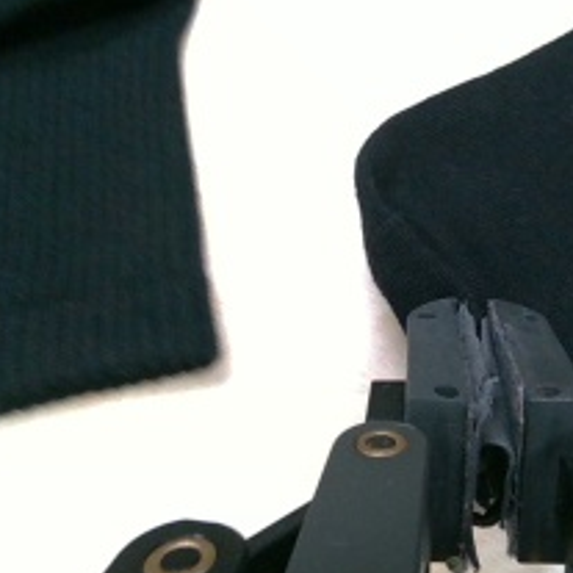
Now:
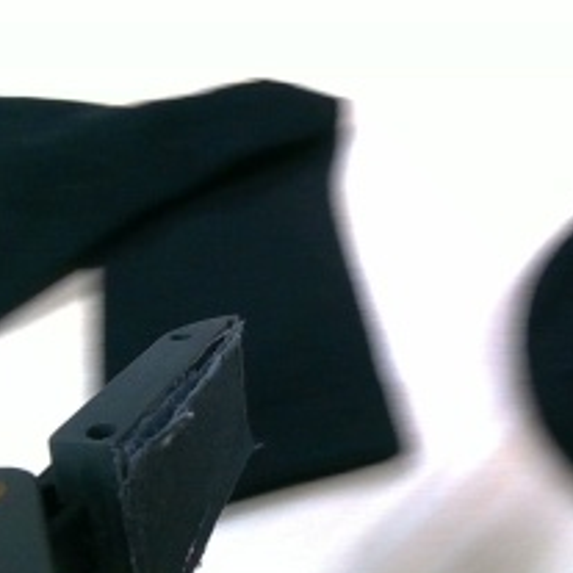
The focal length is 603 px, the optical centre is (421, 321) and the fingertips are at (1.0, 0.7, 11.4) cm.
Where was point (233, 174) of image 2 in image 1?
[51, 26]
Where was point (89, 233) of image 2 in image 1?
out of view
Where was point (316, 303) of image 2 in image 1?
[132, 184]
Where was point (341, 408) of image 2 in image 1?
[142, 307]
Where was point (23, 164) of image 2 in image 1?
out of view
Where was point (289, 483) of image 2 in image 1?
[75, 392]
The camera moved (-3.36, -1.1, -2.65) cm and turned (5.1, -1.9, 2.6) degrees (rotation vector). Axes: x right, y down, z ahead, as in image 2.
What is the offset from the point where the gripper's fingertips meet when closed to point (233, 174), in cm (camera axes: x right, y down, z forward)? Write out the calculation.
Same point in image 1: (51, 26)
Lens distortion: small
Without the rotation = (51, 26) rotated by (-5.1, 1.9, -2.6) degrees = (80, 110)
Shift in x = 80 − 233 = -153 px
Pixels from centre = 80 − 421 = -341 px
Depth = (focal length × move right − pixels from centre × move ahead) / shift = (603 × (-3.36) − (-341) × (-2.65)) / (-153) = (-2026.08 − 903.65) / (-153) = -2929.73 / (-153) = 19.1 cm
Right of the camera = (x − centre x) × depth / focal length = (233 − 421) × 19.1 / 603 = -6.0 cm
Down from the camera = (y − centre y) × depth / focal length = (174 − 321) × 19.1 / 603 = -4.7 cm
Offset = (right, down, depth) − fingertips = (-6.0, -4.7, 19.1) − (1.0, 0.7, 11.4) = (-7.0, -5.4, 7.7) cm
Between the fingers? no
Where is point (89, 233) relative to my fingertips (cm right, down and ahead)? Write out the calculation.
Same point in image 1: out of view, so can't triangulate
Depth by eye ≈ 17.7 cm
Right of the camera = (x − centre x) × depth / focal length = (89 − 421) × 17.7 / 603 = -9.7 cm
Down from the camera = (y − centre y) × depth / focal length = (233 − 321) × 17.7 / 603 = -2.6 cm
Offset = (right, down, depth) − fingertips = (-9.7, -2.6, 17.7) − (1.0, 0.7, 11.4) = (-10.7, -3.3, 6.3) cm
Between the fingers? no
